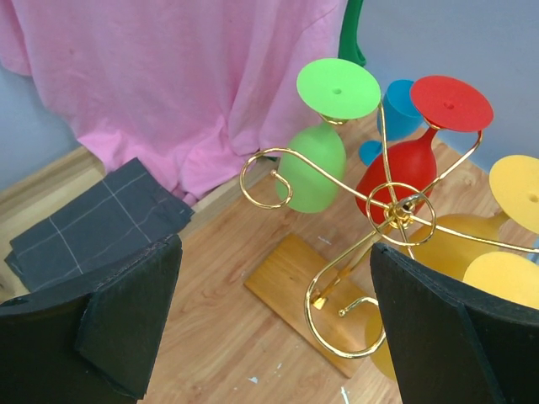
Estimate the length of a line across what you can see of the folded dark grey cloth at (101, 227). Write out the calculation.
Actual size ≈ 24.8 cm
Edge pixels: (18, 276), (165, 190)
Size in the image = √((165 − 18)² + (276 − 190)²) = 170 px
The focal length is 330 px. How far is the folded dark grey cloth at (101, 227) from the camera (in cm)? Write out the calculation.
Depth = focal length × actual size / size in the image = 330 × 24.8 / 170 = 48.1 cm
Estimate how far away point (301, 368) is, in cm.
49.3
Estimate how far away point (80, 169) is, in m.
0.584
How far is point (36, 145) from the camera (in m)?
0.543
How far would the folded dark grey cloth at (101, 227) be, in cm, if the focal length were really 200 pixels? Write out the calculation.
Depth = focal length × actual size / size in the image = 200 × 24.8 / 170 = 29.2 cm
